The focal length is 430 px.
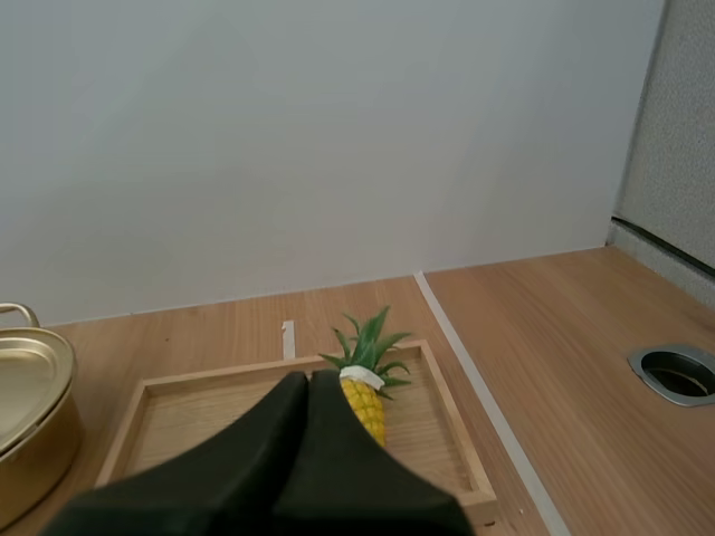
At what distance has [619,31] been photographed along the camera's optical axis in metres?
0.441

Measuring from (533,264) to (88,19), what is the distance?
1.722 ft

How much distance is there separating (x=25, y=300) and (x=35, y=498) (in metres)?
0.264

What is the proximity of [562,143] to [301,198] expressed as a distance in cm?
30.2

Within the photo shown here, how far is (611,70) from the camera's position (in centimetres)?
45.9

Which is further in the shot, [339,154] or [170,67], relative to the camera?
[339,154]

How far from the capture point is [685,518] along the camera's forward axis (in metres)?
0.267

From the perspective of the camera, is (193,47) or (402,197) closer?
(193,47)

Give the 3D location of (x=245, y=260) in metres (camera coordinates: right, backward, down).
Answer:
(-0.132, -0.499, -0.013)

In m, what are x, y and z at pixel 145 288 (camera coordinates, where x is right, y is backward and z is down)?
(-0.247, -0.497, 0.019)

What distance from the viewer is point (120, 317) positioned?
50.5cm

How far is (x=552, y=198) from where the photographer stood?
522mm

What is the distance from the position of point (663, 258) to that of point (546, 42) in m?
0.273

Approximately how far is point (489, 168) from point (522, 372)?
23.3 cm

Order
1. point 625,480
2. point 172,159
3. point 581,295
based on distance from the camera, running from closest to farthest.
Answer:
point 625,480
point 172,159
point 581,295

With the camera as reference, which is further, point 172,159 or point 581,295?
point 581,295

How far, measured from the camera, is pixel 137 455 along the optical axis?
1.076ft

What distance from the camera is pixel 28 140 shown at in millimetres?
403

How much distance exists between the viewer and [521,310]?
1.520ft

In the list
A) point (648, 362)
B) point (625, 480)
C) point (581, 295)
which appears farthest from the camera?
point (581, 295)

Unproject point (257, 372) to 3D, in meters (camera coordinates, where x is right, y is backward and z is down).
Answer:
(-0.090, -0.381, 0.088)

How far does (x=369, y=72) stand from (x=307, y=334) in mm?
272

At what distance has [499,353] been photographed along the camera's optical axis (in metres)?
0.409
